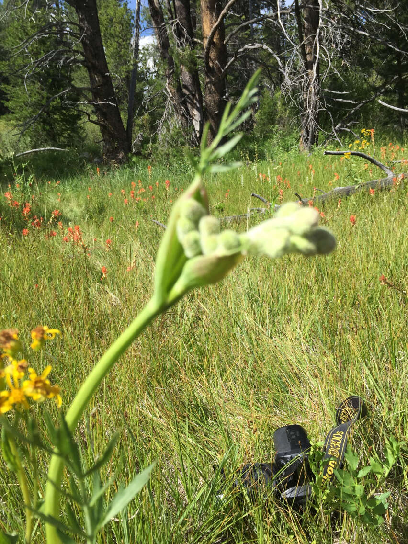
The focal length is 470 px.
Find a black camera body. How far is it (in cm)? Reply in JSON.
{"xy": [280, 470], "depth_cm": 75.2}
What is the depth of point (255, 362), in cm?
109.9
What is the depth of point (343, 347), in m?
1.06
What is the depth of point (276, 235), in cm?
36.0
